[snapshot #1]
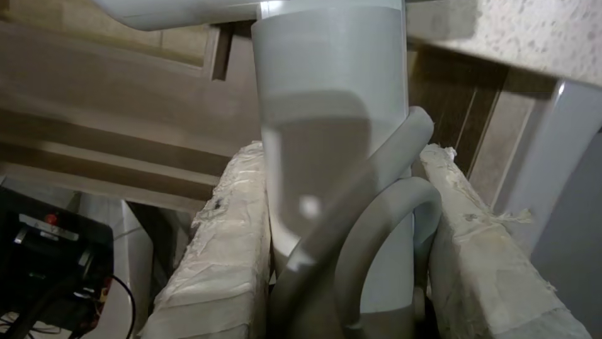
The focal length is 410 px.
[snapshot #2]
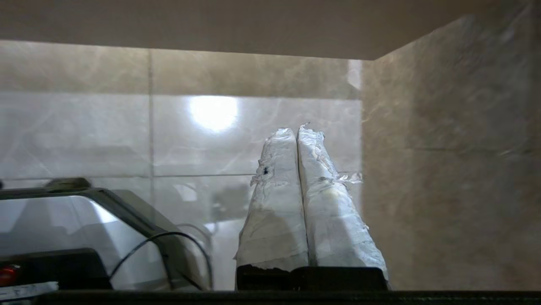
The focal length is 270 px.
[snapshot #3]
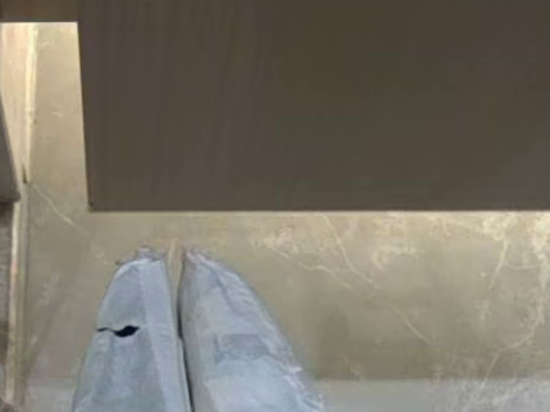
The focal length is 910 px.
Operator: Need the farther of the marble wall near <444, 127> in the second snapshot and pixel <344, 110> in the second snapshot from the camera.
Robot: For the marble wall near <444, 127> in the second snapshot versus pixel <344, 110> in the second snapshot, the deeper object is pixel <344, 110> in the second snapshot.
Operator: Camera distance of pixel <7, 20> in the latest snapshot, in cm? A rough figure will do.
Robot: Looking through the camera, pixel <7, 20> in the latest snapshot is about 61 cm away.
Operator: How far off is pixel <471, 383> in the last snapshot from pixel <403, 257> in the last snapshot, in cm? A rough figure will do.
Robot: The straight-line distance between pixel <403, 257> in the last snapshot and pixel <471, 383> in the last snapshot is 13 cm.
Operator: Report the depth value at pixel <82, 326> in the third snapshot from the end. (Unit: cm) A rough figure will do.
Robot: The camera is separated from pixel <82, 326> in the third snapshot from the end by 95 cm.
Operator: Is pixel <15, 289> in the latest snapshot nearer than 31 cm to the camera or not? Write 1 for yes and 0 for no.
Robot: 0
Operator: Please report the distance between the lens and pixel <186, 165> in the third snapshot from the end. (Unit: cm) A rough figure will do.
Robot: The depth of pixel <186, 165> in the third snapshot from the end is 76 cm.
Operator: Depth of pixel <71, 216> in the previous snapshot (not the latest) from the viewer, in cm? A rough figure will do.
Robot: The range from the camera to pixel <71, 216> in the previous snapshot (not the latest) is 46 cm.
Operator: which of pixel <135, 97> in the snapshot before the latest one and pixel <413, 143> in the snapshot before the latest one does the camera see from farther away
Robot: Measured from the camera, the farther of pixel <135, 97> in the snapshot before the latest one and pixel <413, 143> in the snapshot before the latest one is pixel <135, 97> in the snapshot before the latest one.
